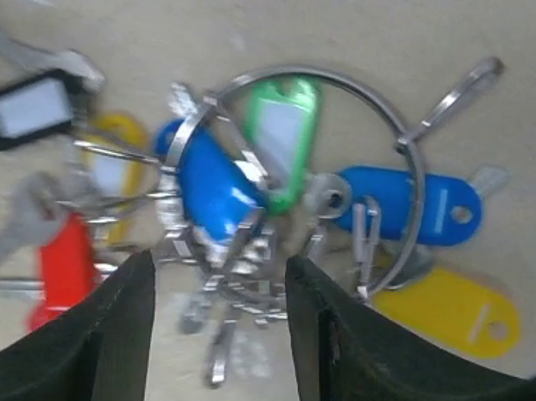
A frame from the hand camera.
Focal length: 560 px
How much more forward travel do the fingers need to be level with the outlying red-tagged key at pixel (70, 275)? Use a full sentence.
To be level with the outlying red-tagged key at pixel (70, 275), the gripper must still advance 2.4 centimeters.
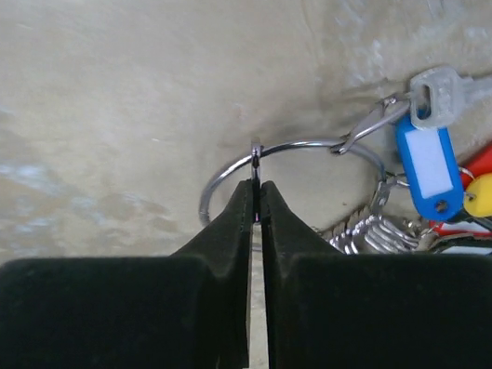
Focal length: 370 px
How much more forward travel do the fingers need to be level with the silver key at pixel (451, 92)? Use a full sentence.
To be level with the silver key at pixel (451, 92), the gripper must still advance 2.8 centimeters.
